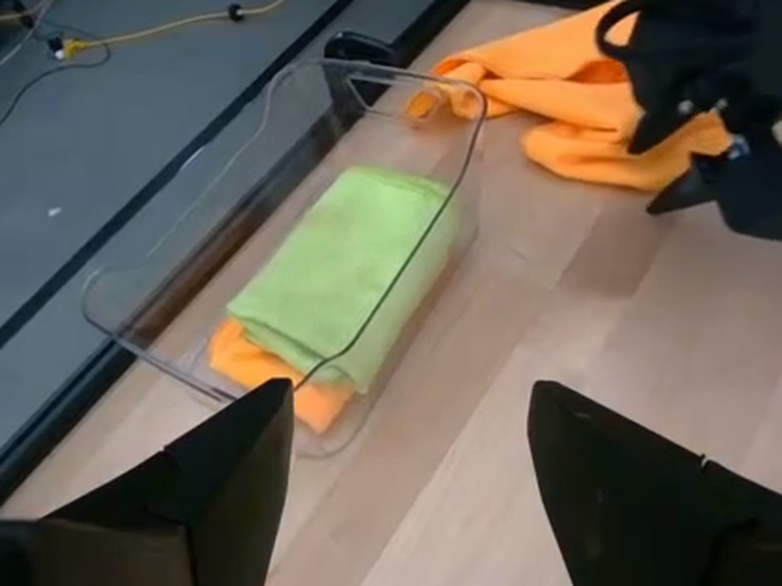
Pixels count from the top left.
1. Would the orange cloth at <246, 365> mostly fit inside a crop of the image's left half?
Yes.
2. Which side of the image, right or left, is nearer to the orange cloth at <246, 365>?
Left.
